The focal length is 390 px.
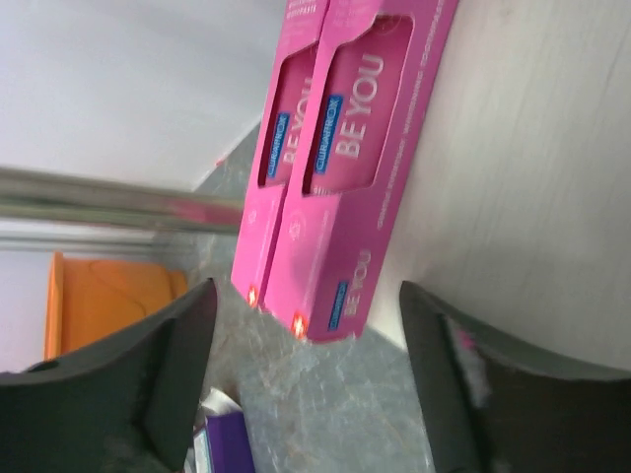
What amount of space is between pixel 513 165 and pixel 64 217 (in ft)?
0.659

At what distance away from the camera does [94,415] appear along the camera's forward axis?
2.55 inches

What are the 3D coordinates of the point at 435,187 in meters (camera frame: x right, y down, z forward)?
(0.046, -0.019, 0.145)

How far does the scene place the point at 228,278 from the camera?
1.484ft

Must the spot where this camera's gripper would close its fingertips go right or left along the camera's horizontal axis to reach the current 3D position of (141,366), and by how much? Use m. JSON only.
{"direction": "left", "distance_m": 0.035}

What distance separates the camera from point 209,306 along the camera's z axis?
0.447ft

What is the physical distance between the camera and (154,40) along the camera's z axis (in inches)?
11.87

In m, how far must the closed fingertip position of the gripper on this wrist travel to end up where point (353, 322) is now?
0.029

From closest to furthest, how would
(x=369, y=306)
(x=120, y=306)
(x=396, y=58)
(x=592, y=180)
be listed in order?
(x=592, y=180) → (x=396, y=58) → (x=369, y=306) → (x=120, y=306)

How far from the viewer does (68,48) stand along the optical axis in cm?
30.0

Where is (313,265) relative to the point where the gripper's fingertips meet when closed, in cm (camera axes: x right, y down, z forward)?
(0.2, -1.0, 0.4)

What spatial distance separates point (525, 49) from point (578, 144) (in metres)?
0.037

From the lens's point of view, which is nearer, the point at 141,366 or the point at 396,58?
the point at 141,366

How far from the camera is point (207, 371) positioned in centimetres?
48.9

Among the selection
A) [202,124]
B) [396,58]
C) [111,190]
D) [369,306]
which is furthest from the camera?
[202,124]

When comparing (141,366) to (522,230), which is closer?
(141,366)

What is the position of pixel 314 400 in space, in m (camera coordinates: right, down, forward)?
(0.000, 0.130, 0.305)

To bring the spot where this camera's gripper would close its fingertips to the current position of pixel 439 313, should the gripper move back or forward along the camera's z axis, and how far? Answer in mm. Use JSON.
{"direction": "back", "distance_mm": 42}

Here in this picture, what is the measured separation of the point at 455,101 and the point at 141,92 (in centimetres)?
31.6

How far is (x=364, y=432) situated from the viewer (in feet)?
0.847

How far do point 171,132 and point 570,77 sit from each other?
401 mm

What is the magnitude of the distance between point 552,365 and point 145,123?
42.8cm

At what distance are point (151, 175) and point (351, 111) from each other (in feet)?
1.471

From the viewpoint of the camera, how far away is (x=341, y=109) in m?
0.149

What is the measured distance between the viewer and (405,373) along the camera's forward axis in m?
0.233

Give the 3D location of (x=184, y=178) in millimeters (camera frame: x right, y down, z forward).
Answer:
(-183, -83, 546)

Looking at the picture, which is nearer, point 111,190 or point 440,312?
point 440,312
